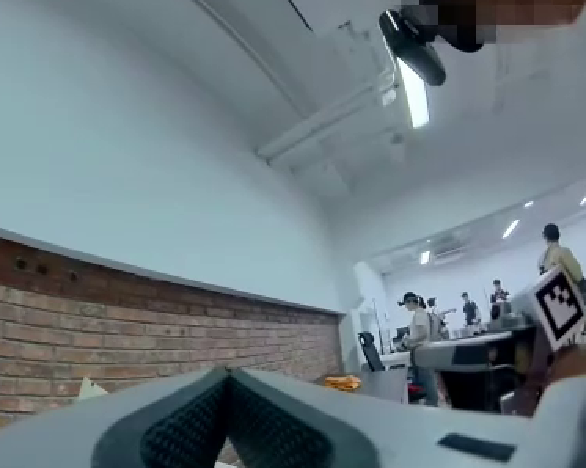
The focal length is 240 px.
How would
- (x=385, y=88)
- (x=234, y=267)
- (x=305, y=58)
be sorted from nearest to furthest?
1. (x=234, y=267)
2. (x=385, y=88)
3. (x=305, y=58)

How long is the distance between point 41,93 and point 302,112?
6.961 ft

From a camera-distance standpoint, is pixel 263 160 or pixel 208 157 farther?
pixel 263 160

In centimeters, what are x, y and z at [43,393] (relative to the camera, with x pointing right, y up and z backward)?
(-75.1, -51.1, -37.4)

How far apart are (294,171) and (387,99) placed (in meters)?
1.400

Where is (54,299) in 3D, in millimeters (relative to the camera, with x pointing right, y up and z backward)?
(-805, -219, -527)

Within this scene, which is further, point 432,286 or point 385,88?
point 432,286

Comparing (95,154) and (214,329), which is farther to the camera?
(214,329)

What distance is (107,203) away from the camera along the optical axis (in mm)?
722

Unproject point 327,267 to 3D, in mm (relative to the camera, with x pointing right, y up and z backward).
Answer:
(424, -404, -2922)

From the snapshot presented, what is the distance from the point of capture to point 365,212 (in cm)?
348.7

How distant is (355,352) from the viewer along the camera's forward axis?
2.846 m

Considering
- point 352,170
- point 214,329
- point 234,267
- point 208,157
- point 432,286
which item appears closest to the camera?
point 214,329

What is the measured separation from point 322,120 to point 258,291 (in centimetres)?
154.8

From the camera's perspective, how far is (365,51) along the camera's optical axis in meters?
1.998

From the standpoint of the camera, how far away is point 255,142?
2.287 meters

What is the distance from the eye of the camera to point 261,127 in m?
2.399

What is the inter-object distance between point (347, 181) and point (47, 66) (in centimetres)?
352.4

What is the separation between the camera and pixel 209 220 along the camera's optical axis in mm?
1260

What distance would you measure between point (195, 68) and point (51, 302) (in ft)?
6.608

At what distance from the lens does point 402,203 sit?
3.268 metres

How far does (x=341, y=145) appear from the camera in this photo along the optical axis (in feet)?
9.179

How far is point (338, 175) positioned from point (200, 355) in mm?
2885
